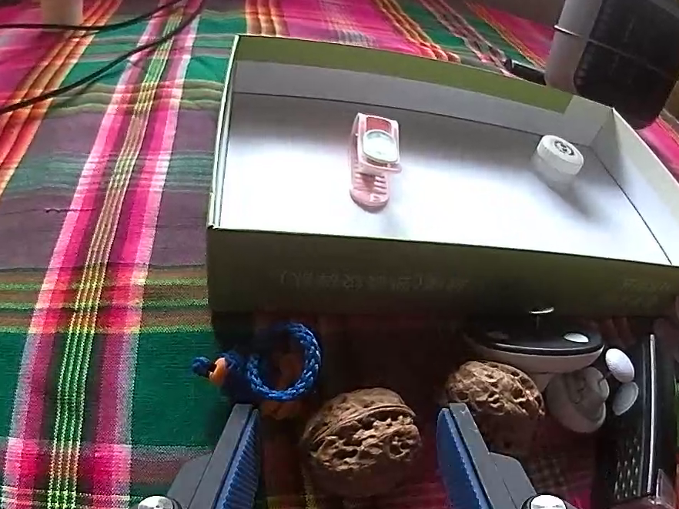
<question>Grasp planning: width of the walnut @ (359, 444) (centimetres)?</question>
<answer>2.9 cm</answer>
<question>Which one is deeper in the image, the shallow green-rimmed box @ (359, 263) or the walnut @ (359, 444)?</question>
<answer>The shallow green-rimmed box</answer>
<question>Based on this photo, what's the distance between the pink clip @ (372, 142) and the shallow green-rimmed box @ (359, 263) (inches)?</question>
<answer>2.9 in</answer>
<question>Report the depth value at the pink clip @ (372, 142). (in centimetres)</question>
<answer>18.5 cm</answer>
